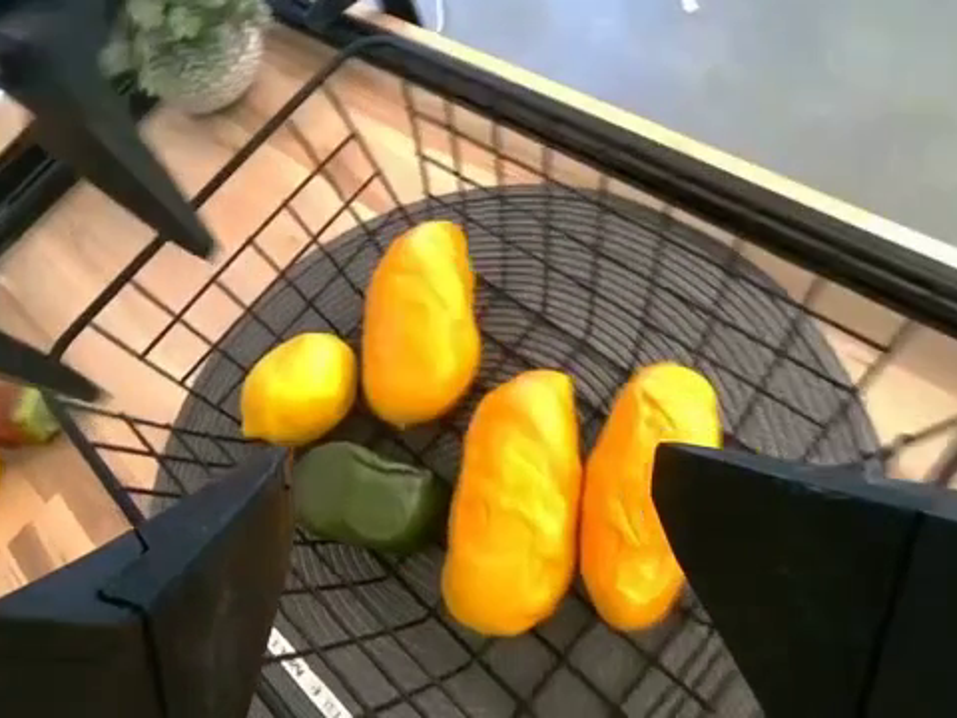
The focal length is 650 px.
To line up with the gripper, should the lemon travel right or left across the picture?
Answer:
right
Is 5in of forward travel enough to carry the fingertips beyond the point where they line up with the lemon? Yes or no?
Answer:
No.
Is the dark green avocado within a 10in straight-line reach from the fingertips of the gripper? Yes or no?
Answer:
Yes.
